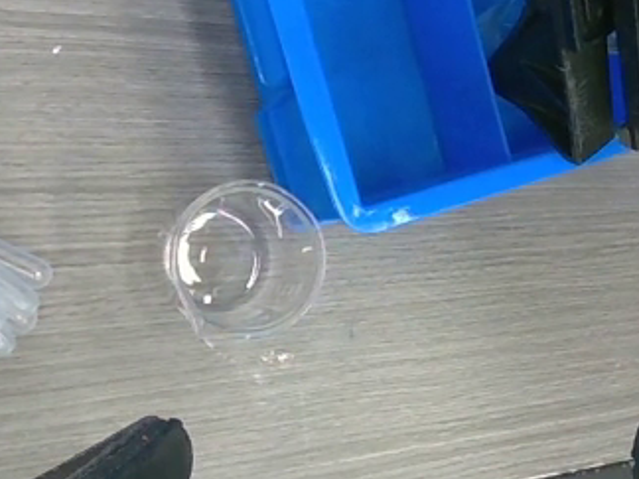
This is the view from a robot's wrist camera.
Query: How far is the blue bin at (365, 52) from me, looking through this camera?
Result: Around 376 mm.
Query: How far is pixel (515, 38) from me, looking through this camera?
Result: Around 315 mm.
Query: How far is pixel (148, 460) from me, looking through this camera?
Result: Around 129 mm.
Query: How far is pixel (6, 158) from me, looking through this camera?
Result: Around 328 mm.
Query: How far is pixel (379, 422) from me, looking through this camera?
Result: Around 377 mm.
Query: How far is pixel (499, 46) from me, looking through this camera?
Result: Around 336 mm.
